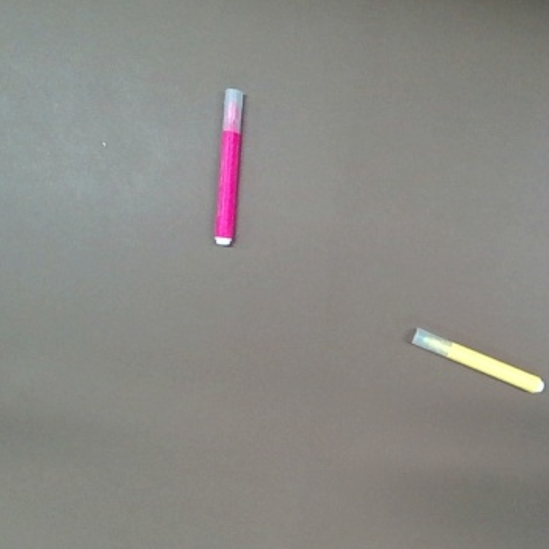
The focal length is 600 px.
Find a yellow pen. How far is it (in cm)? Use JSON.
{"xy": [476, 361], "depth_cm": 57.1}
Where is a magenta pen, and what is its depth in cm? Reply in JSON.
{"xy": [229, 168], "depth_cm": 53.2}
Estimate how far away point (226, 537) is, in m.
0.594
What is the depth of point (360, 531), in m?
0.599
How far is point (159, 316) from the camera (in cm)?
55.8
